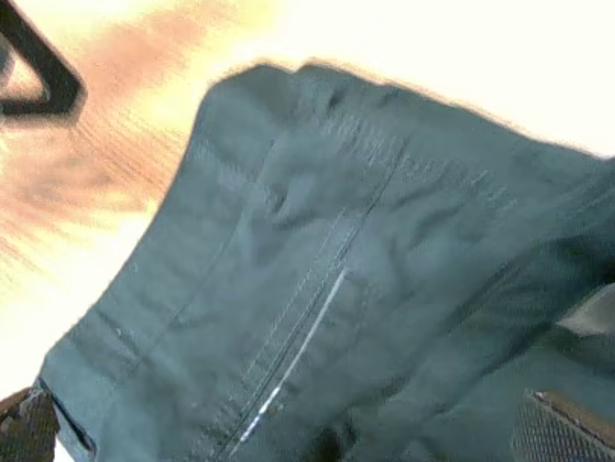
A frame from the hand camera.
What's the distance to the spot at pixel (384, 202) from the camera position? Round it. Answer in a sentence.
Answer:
The spot at pixel (384, 202) lies at roughly 21 centimetres from the camera.
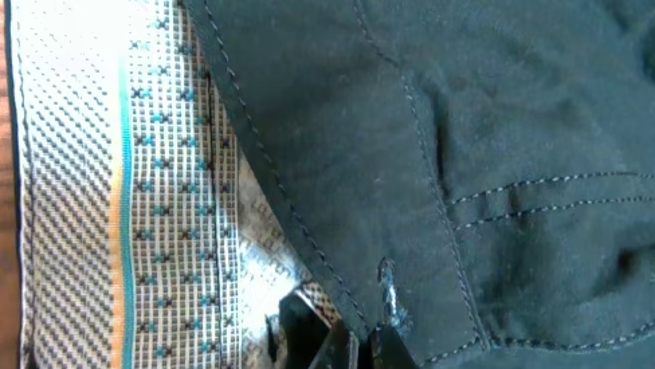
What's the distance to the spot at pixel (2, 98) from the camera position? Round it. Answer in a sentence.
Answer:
The spot at pixel (2, 98) lies at roughly 10 centimetres from the camera.
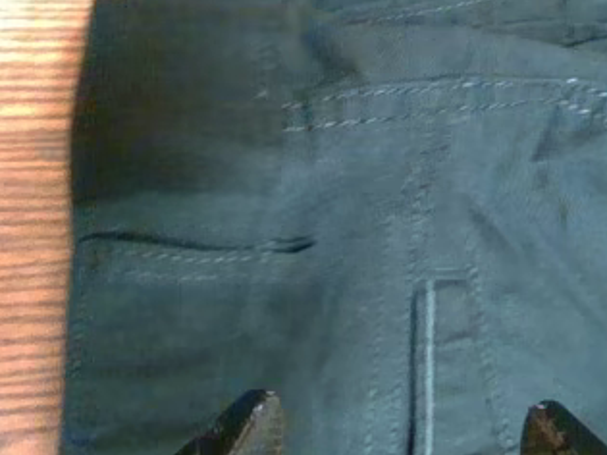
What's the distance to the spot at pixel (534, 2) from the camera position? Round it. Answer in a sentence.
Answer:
The spot at pixel (534, 2) lies at roughly 20 centimetres from the camera.
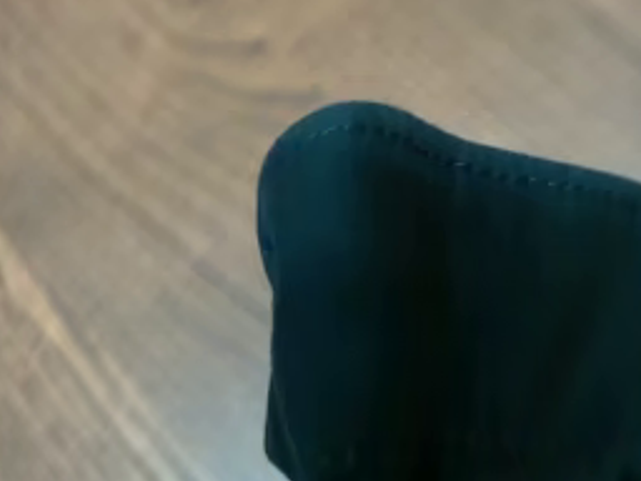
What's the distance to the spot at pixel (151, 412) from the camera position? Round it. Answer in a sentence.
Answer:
The spot at pixel (151, 412) lies at roughly 28 centimetres from the camera.
